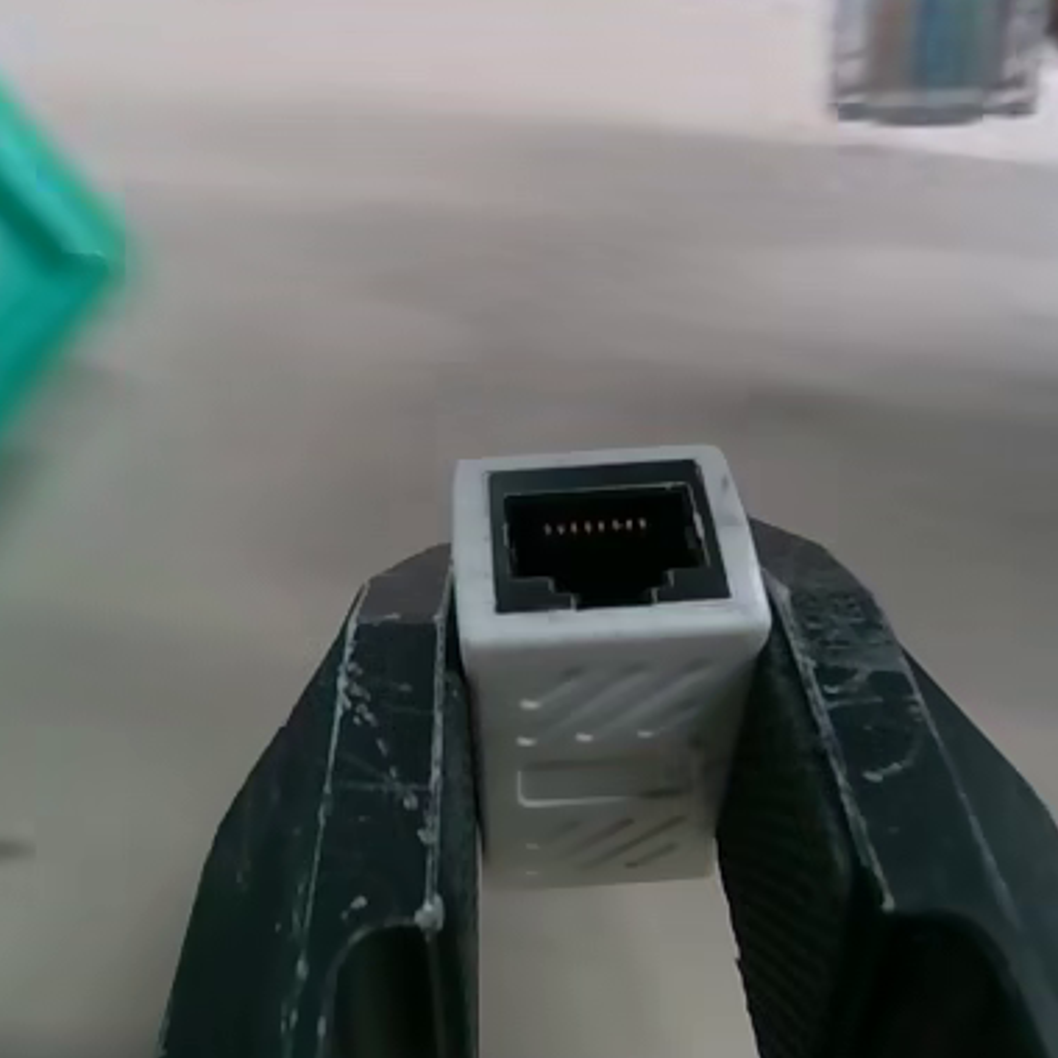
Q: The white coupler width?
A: That'd be about 2.0 centimeters.
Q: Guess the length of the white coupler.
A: It comes to about 3.4 centimeters.
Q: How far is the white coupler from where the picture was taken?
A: Somewhere near 7.3 centimeters.
